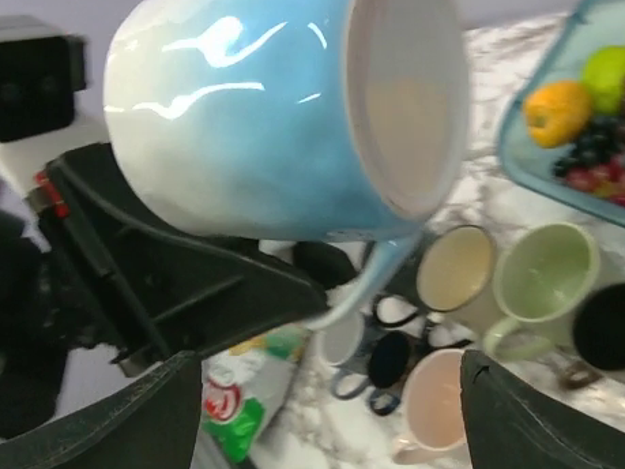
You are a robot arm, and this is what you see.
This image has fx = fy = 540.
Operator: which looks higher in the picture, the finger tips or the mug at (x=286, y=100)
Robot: the mug at (x=286, y=100)
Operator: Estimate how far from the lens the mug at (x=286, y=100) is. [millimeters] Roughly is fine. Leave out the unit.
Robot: 130
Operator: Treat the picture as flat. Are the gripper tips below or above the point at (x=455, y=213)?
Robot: below
